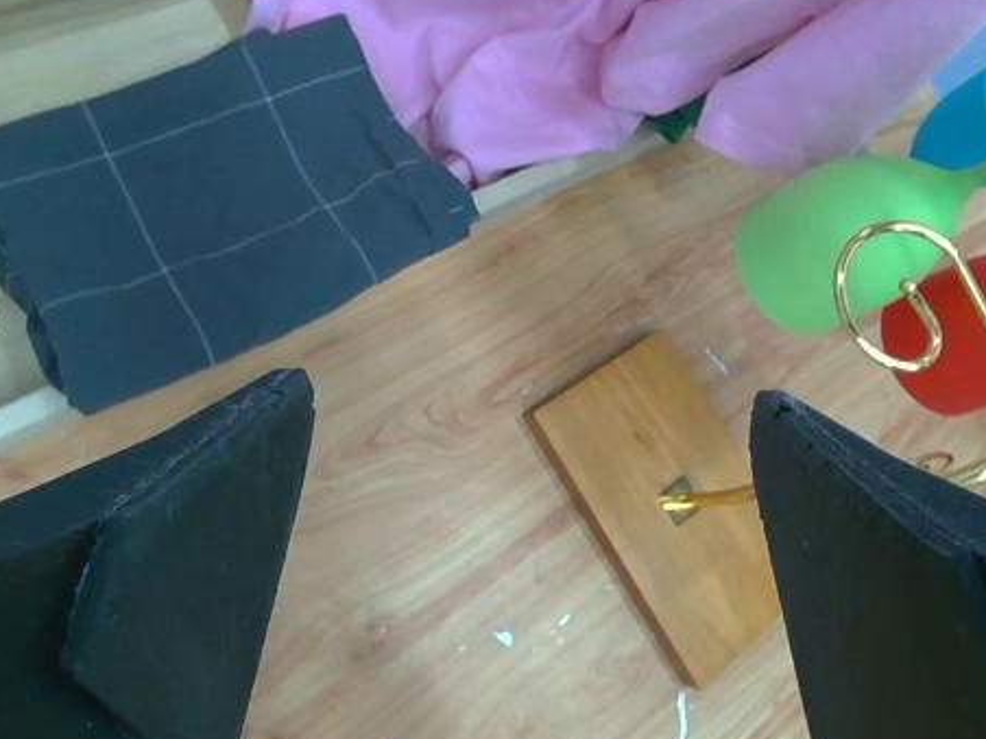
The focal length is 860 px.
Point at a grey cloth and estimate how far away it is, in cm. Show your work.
Location: (182, 216)
Edges: (2, 286), (398, 124)
Apparent span = √((398 - 2)² + (286 - 124)²) = 428 px
Real span ≈ 23.9 cm
Distance = focal length · real span / apparent span = 860 · 23.9 / 428 = 48.0 cm
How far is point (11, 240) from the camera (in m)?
0.451
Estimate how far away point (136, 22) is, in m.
0.542
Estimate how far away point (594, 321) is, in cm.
61.8
